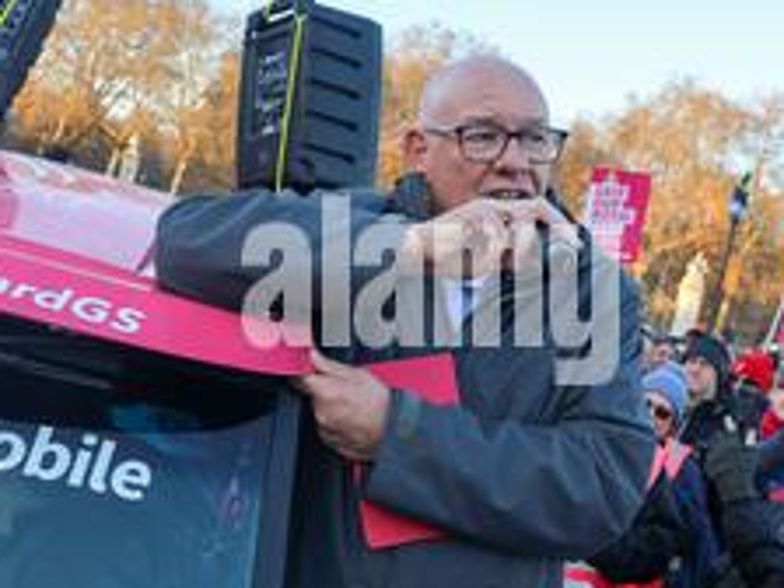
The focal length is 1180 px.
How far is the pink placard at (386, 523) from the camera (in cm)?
164.0
